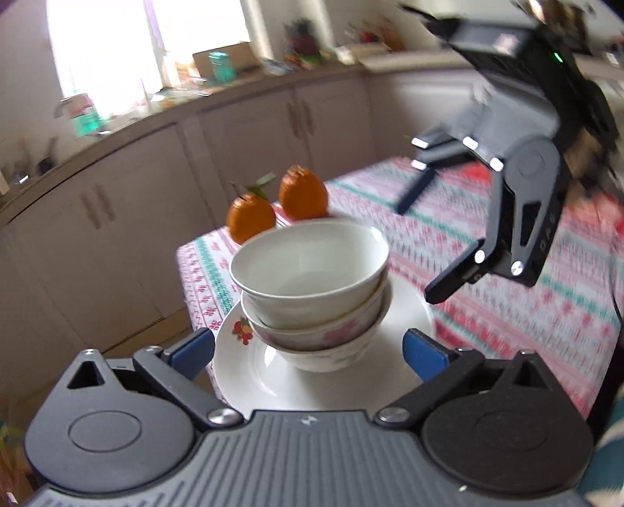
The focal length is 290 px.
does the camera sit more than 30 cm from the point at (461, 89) Yes.
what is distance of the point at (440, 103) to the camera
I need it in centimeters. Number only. 87
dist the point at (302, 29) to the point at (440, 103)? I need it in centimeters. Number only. 96
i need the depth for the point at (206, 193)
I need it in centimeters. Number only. 101
